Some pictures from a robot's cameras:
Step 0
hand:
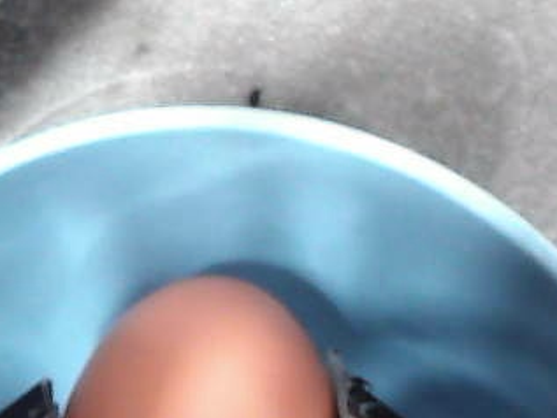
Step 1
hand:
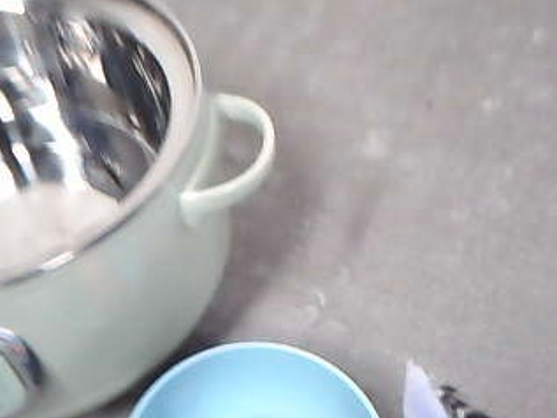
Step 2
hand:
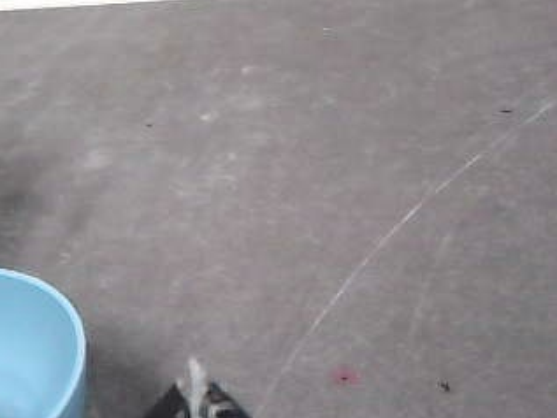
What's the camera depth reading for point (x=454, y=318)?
336 mm
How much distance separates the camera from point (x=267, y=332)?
333 mm
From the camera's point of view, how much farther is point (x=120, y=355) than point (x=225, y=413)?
210 mm
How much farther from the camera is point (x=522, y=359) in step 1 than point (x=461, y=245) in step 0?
330 mm
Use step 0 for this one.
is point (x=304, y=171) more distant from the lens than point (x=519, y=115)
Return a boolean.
false
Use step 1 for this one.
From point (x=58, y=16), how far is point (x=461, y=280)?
275 mm
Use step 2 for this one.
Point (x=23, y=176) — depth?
472 mm
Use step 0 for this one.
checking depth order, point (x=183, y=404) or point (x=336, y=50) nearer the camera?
point (x=183, y=404)
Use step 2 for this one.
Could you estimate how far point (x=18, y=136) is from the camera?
521 mm
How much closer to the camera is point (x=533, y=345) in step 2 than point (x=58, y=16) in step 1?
124 mm
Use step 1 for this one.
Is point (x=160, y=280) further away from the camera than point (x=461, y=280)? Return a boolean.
false
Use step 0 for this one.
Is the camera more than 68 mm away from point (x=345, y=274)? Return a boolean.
true
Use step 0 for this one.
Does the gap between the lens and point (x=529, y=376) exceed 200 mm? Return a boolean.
false
